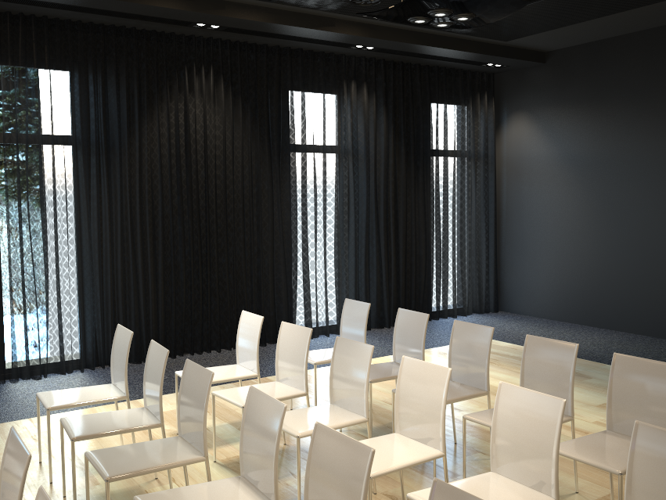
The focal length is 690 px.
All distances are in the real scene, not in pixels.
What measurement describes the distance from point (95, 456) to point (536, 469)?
208 centimetres

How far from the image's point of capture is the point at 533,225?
31.9 feet

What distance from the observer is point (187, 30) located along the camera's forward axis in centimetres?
739

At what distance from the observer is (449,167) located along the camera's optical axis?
376 inches

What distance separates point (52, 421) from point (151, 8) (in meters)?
3.78

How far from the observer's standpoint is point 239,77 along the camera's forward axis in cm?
772

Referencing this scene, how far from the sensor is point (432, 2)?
5.57m

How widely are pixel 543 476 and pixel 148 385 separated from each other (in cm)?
236

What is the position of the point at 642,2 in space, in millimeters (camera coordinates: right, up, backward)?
(3161, 2528, -7009)

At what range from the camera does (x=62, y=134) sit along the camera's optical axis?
676 cm

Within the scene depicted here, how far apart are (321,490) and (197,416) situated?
1.14 meters

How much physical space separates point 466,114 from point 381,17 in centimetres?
388

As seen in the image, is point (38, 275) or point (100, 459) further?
point (38, 275)

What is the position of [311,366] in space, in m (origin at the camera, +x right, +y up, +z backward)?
(-0.22, -1.19, -7.12)

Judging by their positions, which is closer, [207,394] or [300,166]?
[207,394]

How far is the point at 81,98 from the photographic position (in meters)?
6.82

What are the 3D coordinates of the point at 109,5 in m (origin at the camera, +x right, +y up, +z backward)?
(-2.07, 2.26, -6.42)

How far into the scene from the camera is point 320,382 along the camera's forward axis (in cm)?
651

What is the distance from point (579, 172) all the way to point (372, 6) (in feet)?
12.3

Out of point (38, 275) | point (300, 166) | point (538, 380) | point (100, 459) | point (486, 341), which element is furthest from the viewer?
point (300, 166)

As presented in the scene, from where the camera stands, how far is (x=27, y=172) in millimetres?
6589

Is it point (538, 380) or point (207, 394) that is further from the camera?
point (538, 380)

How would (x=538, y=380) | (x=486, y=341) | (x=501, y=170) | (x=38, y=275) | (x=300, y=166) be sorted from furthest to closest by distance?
(x=501, y=170), (x=300, y=166), (x=38, y=275), (x=486, y=341), (x=538, y=380)
